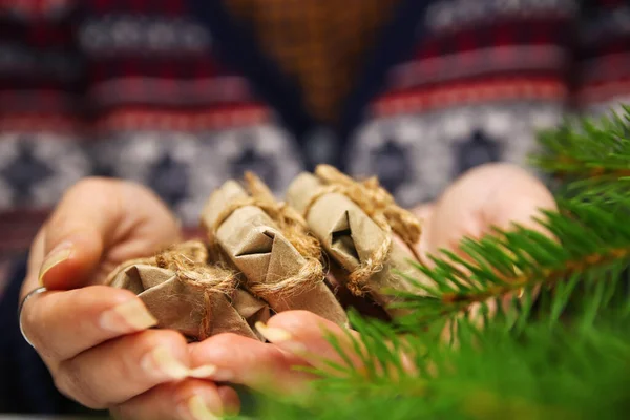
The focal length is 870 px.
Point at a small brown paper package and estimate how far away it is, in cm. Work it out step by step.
Position in the image: (190, 293)
Edge pixels: (121, 266), (266, 320)
Size in pixels = √((266 - 121)² + (320 - 266)²) = 155 px
Real size ≈ 4.6 cm
Distance = focal length · real size / size in pixels = 870 · 4.6 / 155 = 25.8 cm
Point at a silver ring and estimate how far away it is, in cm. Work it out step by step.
Position in the image: (22, 306)
Edge pixels: (22, 336), (33, 290)
Size in pixels = √((33 - 22)² + (336 - 290)²) = 47 px
Real size ≈ 1.5 cm
Distance = focal length · real size / size in pixels = 870 · 1.5 / 47 = 27.8 cm
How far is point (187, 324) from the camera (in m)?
0.264
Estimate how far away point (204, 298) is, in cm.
25.7
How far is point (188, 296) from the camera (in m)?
0.258
